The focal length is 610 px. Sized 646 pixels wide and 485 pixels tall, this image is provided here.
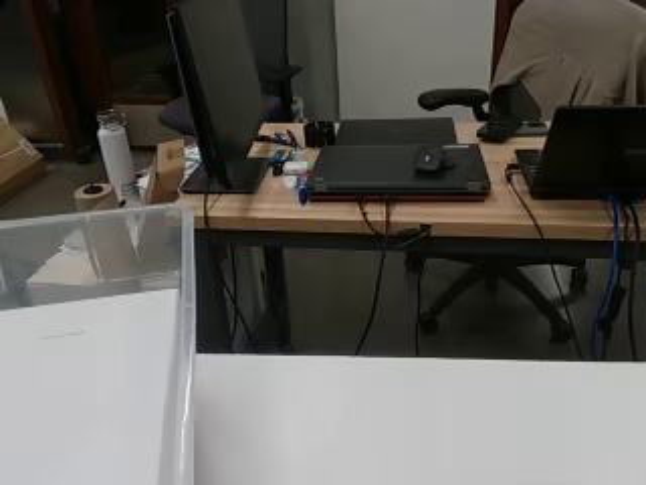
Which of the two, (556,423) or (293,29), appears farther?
(293,29)

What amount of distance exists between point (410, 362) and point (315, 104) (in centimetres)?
260.8

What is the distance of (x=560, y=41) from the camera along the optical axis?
1.908 meters

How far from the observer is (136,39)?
3.398 m

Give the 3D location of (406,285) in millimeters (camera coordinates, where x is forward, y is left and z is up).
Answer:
(2336, -309, -166)

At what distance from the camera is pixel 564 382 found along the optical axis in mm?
653

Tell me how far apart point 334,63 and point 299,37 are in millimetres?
208

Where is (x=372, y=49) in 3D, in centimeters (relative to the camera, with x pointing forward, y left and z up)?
(303.2, -22.9, 95.3)

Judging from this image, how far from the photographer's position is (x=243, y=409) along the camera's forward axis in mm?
645

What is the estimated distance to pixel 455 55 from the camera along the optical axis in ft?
9.867

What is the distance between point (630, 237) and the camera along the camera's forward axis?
109.7 centimetres

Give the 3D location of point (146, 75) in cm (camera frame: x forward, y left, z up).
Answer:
(350.2, 101.9, 94.9)

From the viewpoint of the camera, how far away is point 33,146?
3645 millimetres

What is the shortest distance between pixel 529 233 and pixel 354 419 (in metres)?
0.638

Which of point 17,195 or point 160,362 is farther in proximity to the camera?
point 17,195

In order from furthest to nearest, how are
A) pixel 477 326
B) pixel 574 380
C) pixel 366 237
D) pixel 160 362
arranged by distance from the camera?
1. pixel 477 326
2. pixel 366 237
3. pixel 574 380
4. pixel 160 362

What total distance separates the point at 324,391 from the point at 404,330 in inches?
58.08

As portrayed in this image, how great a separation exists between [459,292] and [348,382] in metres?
1.488

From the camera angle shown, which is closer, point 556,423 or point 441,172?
point 556,423

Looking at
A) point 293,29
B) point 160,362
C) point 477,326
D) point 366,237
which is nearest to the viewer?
point 160,362

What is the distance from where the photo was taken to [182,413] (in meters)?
0.377

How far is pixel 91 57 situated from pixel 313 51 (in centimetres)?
132.8

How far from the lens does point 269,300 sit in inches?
76.91
